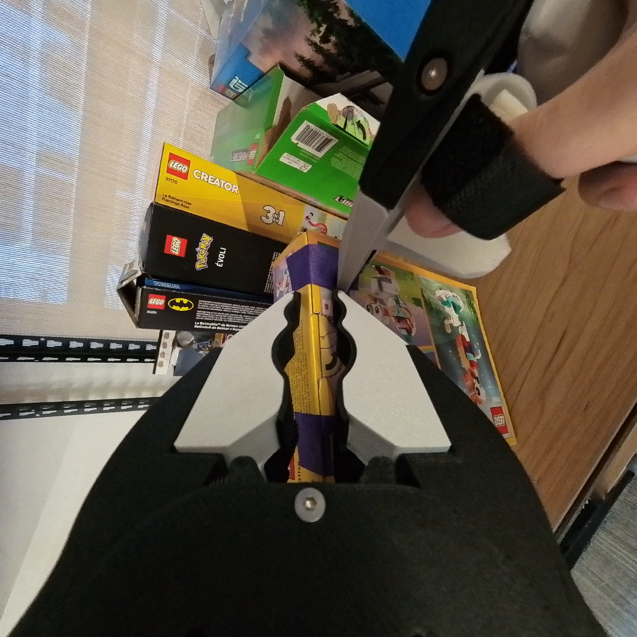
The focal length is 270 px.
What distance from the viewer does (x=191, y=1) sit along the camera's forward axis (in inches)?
18.07

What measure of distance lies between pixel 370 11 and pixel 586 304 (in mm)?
247

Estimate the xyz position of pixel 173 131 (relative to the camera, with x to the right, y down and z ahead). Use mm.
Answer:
(-275, -354, 507)

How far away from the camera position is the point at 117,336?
0.54 meters

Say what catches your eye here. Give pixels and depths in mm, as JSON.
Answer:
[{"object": "wooden table", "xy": [568, 344], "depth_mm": 200}, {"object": "flat yellow toy box", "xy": [431, 327], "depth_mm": 197}]

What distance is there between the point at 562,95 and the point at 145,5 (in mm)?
682

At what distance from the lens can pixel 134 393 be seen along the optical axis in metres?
0.59

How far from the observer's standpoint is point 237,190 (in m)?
0.32

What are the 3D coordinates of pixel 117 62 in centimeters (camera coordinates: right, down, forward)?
(-33.1, -42.2, 44.0)

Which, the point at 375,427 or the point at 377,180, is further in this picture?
the point at 377,180

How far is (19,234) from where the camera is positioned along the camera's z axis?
0.43 metres

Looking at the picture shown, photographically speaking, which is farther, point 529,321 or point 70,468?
point 70,468

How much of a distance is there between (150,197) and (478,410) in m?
0.63

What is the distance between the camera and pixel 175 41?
47.0 centimetres

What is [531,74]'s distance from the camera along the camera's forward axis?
0.249 ft

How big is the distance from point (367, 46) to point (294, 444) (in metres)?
0.27

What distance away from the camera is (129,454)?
6.3 centimetres

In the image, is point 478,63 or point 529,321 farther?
point 529,321
